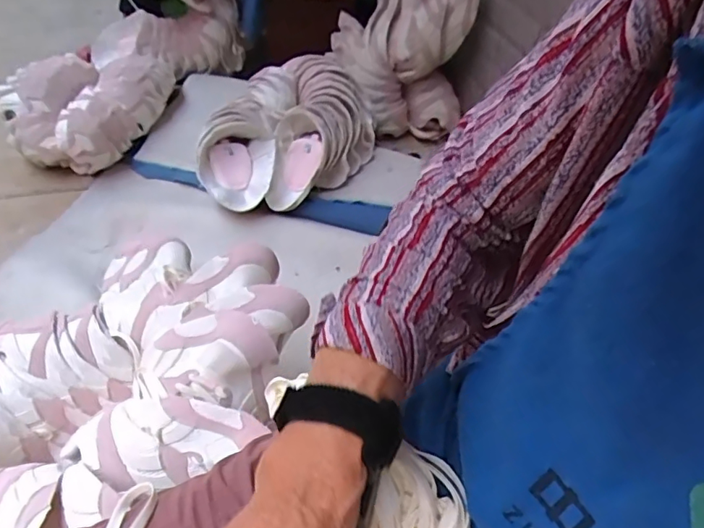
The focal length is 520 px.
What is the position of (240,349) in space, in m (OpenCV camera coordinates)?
(-0.125, 0.096, 0.570)

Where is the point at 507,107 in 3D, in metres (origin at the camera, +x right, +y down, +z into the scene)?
(0.080, -0.081, 0.274)

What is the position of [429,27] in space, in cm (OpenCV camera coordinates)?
(17.5, -53.6, 120.6)

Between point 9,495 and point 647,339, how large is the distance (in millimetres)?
589

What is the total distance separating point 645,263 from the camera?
0.20 meters

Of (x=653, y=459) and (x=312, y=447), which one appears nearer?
(x=653, y=459)

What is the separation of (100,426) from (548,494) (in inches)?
20.22

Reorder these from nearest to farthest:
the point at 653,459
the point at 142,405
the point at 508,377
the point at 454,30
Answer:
the point at 653,459 < the point at 508,377 < the point at 142,405 < the point at 454,30

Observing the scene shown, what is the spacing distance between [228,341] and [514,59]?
1.02 metres

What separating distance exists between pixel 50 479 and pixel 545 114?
582 millimetres

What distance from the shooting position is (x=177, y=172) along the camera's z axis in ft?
3.92

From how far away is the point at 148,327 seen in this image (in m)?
0.65

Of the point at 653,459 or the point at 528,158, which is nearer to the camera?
the point at 653,459

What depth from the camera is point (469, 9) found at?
1.18 meters

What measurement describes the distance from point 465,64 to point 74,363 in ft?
3.62

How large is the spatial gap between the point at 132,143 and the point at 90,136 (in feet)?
0.43

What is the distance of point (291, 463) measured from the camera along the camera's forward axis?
0.792ft

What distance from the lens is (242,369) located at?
586 millimetres

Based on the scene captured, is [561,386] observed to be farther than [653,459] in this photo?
Yes

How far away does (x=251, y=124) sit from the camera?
114.2 cm

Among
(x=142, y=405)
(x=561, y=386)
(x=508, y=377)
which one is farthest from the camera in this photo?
(x=142, y=405)

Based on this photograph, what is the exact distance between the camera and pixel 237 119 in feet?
3.68

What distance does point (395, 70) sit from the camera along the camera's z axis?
4.147ft
